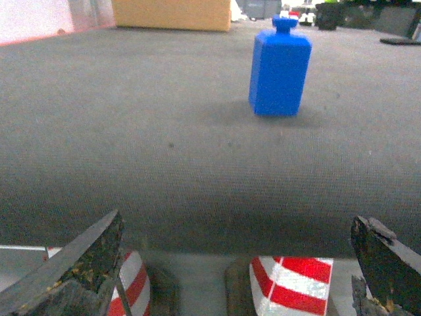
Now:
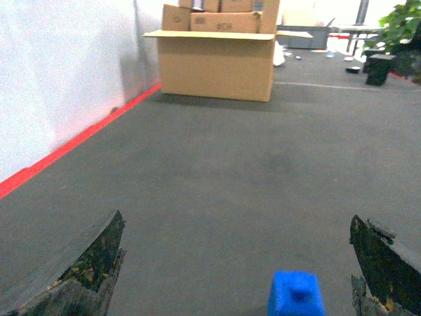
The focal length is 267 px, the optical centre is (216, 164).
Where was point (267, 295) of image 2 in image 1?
[243, 95]
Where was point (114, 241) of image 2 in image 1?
on the gripper
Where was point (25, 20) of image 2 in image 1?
out of view
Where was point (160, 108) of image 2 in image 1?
[114, 32]
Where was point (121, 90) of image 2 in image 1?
[67, 11]
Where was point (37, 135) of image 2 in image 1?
out of view
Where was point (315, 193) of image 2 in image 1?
hidden
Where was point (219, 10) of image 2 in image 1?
out of view
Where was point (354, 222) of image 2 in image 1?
on the gripper
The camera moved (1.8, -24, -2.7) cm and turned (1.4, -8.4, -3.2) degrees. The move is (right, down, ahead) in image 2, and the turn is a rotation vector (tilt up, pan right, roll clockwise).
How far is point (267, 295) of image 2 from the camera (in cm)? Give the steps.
Same point in image 1: (243, 95)
Lens distortion: small
With the camera's turn undone = (243, 95) rotated by (-1.4, 8.4, 3.2) degrees = (287, 103)
Disparity in y = 103 - 295 = -192 px
Pixels from centre = 103 - 164 = -61 px
Depth = (focal length * move down - pixels from centre * move ahead) / disparity = (267 * (-24) - (-61) * (-2.7)) / (-192) = (-6408 - 164.7) / (-192) = -6572.7 / (-192) = 34.2 cm
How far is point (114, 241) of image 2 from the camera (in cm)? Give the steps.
Same point in image 1: it moves with the camera, so can't triangulate
Depth: about 9.2 cm
